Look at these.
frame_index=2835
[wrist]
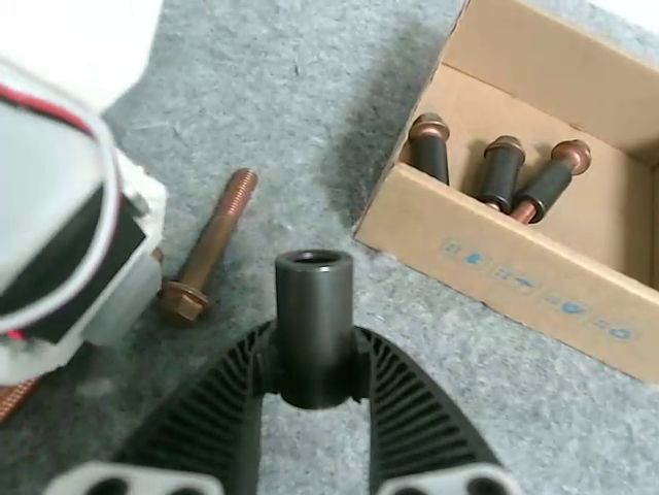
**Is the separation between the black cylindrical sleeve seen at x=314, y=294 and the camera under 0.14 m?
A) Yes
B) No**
A) Yes

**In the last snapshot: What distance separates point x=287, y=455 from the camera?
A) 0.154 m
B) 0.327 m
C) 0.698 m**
A) 0.154 m

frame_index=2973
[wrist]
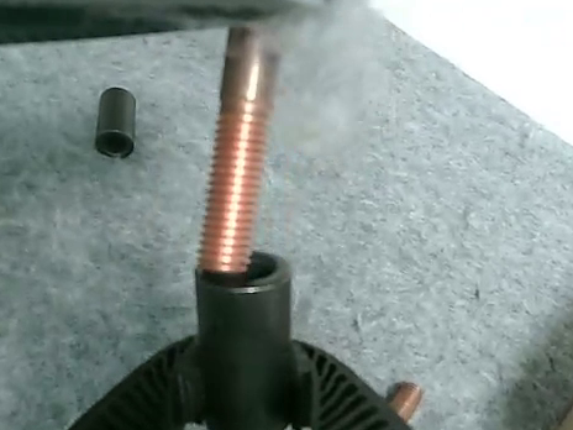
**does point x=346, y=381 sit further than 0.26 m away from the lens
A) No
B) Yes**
A) No

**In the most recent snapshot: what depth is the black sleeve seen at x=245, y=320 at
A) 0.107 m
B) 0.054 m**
A) 0.107 m

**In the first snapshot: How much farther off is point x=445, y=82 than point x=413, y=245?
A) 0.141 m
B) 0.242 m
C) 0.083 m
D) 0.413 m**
C) 0.083 m

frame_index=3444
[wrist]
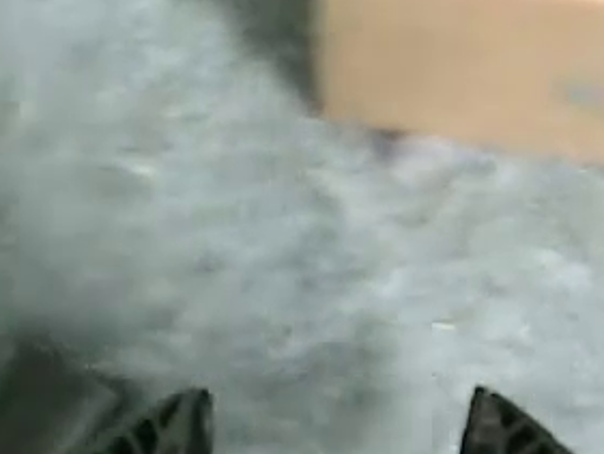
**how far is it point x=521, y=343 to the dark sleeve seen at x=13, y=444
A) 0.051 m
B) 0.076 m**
B) 0.076 m

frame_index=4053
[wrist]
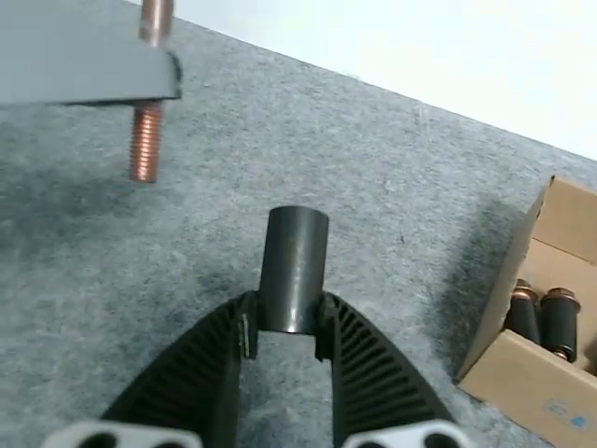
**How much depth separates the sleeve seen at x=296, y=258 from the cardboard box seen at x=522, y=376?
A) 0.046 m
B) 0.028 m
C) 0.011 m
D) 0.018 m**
A) 0.046 m

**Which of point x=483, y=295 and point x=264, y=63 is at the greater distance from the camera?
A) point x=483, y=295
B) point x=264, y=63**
B) point x=264, y=63

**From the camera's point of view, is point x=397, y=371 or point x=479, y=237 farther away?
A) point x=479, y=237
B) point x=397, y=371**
A) point x=479, y=237

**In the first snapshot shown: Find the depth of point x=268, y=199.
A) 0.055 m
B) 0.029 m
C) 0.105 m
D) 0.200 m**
D) 0.200 m

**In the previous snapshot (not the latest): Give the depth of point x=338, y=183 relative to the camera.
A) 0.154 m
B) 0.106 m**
A) 0.154 m

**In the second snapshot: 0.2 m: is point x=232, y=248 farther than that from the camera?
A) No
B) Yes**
A) No

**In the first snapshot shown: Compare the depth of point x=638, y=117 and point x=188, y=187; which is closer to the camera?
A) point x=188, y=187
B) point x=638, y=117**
A) point x=188, y=187

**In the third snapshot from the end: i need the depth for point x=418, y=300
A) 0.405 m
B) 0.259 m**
B) 0.259 m

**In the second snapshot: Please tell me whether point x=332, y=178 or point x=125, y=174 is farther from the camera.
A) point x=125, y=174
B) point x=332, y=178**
B) point x=332, y=178

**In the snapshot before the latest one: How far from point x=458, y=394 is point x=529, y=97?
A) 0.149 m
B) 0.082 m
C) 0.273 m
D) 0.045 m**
D) 0.045 m

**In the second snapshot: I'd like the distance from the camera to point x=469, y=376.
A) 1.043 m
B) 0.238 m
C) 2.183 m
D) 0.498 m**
B) 0.238 m

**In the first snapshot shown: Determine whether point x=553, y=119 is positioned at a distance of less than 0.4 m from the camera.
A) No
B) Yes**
B) Yes

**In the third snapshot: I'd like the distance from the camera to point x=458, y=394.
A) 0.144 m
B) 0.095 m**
A) 0.144 m

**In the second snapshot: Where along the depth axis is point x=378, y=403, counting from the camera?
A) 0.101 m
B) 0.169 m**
A) 0.101 m

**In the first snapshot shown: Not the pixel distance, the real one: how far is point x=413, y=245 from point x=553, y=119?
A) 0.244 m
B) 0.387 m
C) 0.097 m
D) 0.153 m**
D) 0.153 m

